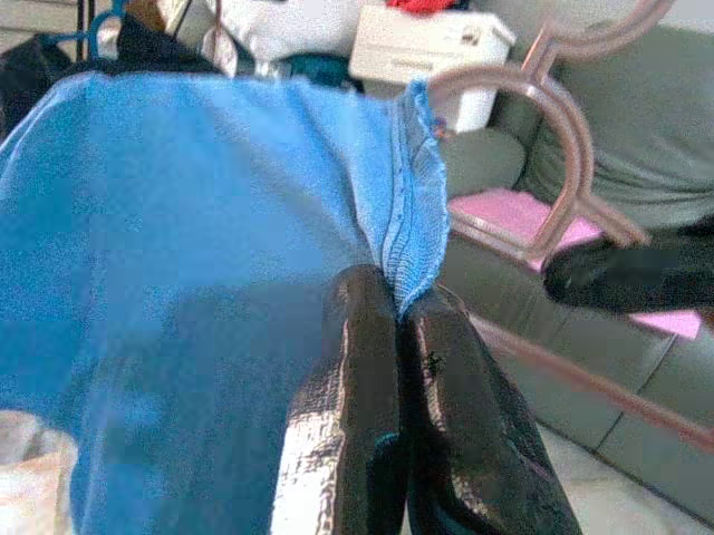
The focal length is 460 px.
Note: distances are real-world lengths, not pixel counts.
1. Please compute the straight-line distance between the spot at x=685, y=272 and the spot at x=60, y=467.
40.7 in
2. Give me the depth of the spot at x=232, y=242.
Approximately 5.3 in.
3. what depth is the spot at x=275, y=161 at
Maybe 5.5 in.
4. Is the spot at x=306, y=149 nearer than 10 in to the camera or not? Yes or no?
yes
5. Is it the spot at x=685, y=272 or the spot at x=60, y=467 that's closer to the camera?
The spot at x=685, y=272 is closer.
